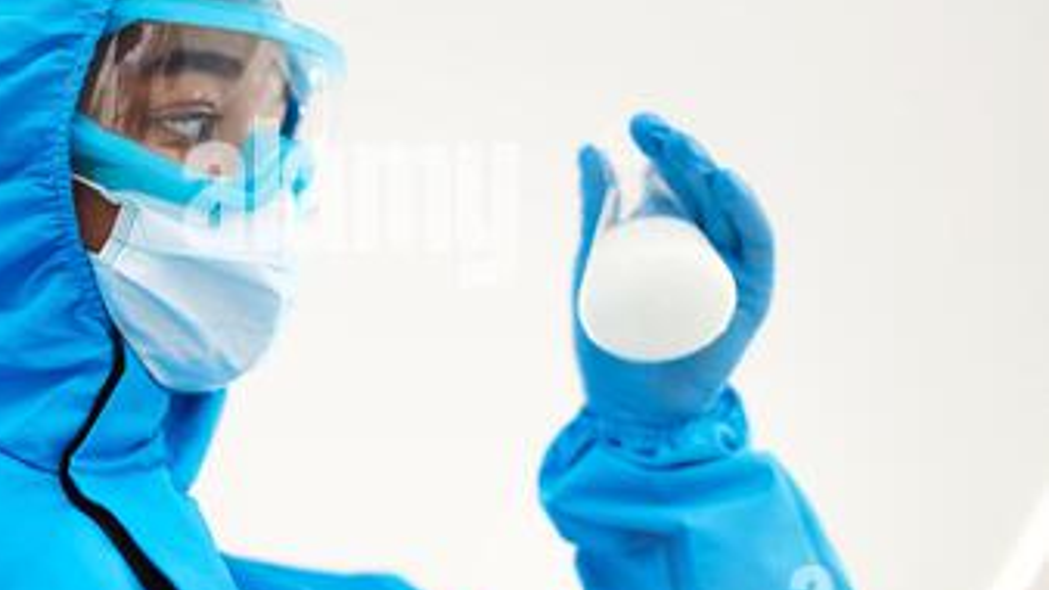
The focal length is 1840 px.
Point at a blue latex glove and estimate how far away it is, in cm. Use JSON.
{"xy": [737, 253], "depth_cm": 105.1}
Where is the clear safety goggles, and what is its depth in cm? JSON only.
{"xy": [203, 94], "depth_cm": 102.1}
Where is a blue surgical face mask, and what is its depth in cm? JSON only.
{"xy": [197, 284], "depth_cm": 100.0}
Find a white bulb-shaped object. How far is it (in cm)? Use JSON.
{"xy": [656, 290], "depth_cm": 92.8}
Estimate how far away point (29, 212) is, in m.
0.973
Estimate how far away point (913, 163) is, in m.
1.406
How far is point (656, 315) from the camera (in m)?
0.929
